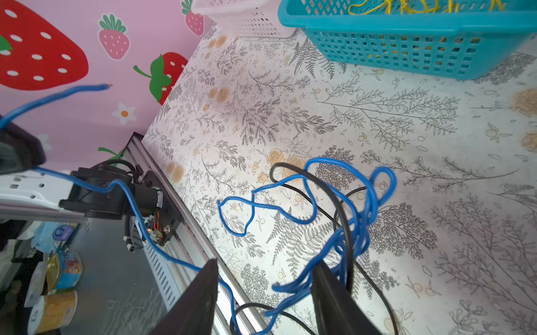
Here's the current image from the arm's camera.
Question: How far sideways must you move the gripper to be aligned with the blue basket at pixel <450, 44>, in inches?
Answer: Measured left/right from the fingertips, the blue basket at pixel <450, 44> sits 6.7 inches to the right.

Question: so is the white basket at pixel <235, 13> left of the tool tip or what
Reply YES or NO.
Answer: YES

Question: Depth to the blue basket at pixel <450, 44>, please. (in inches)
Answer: Along the camera's viewing axis, the blue basket at pixel <450, 44> is 6.7 inches out.

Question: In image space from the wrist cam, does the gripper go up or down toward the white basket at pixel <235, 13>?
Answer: For the jaws to point directly at the white basket at pixel <235, 13>, the camera frame direction is up.

